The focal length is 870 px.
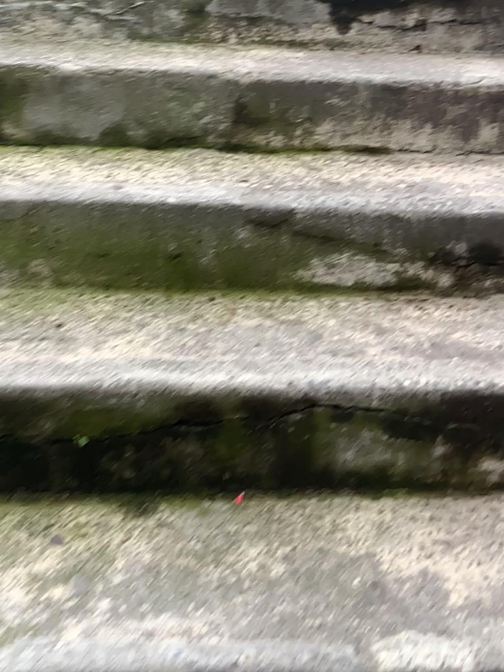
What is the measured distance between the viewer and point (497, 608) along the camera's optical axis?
3.45ft

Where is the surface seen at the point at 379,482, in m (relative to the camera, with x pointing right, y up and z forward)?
(0.18, -0.20, 1.24)

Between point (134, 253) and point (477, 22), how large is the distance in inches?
39.3

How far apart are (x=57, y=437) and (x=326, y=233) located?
1.82 ft

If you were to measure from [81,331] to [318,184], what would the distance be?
499 millimetres

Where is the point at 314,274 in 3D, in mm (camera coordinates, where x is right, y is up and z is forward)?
(101, 100, 1411)

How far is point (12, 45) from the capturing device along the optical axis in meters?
1.62

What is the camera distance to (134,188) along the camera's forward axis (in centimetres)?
136

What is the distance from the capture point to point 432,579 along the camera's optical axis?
3.56 ft

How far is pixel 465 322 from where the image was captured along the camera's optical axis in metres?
1.37

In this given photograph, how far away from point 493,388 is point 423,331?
0.17 meters

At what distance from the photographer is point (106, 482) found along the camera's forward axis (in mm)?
1174

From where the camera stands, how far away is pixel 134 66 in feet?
5.01

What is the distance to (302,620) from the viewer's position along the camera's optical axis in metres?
1.00

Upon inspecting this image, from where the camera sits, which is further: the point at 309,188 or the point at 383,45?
the point at 383,45

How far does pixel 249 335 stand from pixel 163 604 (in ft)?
1.35

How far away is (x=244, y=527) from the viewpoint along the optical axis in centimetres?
115

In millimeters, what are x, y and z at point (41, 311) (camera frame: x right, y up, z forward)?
(-313, 37, 1272)

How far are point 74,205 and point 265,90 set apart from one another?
470 mm
